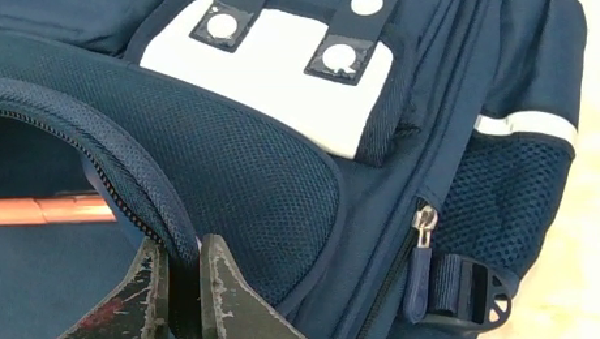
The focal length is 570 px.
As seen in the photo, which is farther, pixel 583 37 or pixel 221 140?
pixel 583 37

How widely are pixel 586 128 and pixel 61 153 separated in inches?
11.30

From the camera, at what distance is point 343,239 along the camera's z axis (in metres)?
0.228

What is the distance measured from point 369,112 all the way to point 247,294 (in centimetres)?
15.0

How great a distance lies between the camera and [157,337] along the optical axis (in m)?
0.080

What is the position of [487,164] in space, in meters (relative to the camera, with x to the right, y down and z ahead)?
(0.083, -0.002, 0.272)

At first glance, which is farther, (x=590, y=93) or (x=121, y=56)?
(x=590, y=93)

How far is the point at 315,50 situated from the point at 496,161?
96mm

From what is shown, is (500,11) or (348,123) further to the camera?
(500,11)

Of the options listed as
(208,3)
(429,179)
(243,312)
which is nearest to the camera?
(243,312)

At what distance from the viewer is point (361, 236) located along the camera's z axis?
9.13 inches

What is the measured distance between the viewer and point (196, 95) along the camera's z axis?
0.746 feet

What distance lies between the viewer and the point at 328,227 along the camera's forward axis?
212mm

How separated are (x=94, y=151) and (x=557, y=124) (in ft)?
0.728

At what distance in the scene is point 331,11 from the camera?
27.2cm

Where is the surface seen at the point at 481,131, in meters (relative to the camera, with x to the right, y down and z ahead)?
(0.082, -0.018, 0.277)

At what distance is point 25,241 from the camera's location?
226 millimetres

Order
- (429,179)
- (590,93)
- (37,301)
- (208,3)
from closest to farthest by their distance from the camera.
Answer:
1. (37,301)
2. (429,179)
3. (208,3)
4. (590,93)

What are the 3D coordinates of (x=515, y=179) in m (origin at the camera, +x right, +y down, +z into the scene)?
(0.094, 0.004, 0.268)

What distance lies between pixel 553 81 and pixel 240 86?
0.491 feet

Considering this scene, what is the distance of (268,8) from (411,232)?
12.5cm

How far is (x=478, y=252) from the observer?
256 mm

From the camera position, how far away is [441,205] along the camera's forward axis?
24.4 centimetres
